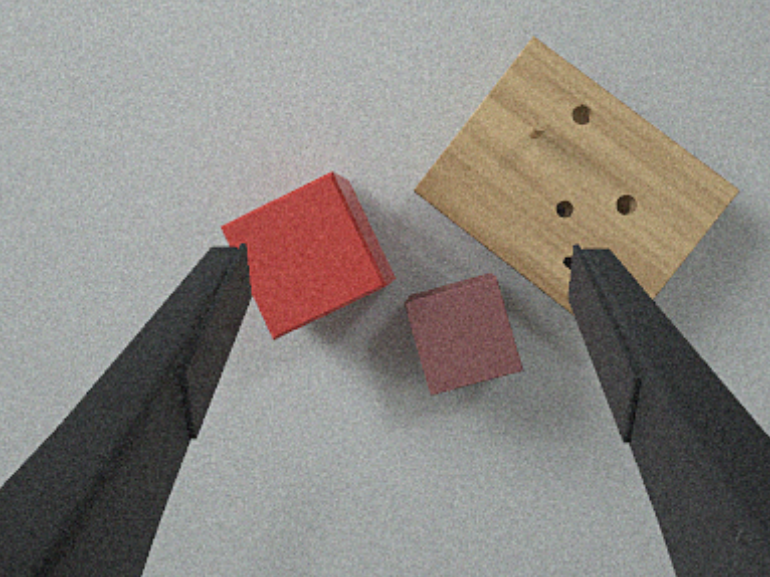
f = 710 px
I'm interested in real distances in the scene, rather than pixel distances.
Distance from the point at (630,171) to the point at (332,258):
10.8 centimeters
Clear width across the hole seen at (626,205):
0.7 centimeters
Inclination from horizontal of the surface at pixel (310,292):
0°
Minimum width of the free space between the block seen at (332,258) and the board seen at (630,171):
2.1 centimeters
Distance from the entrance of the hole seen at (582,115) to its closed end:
0.6 centimeters
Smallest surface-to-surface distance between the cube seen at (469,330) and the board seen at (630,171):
0.6 centimeters
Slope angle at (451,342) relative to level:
0°
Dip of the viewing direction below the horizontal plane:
83°
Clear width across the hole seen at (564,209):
0.6 centimeters
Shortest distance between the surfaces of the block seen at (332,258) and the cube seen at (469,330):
0.8 centimeters
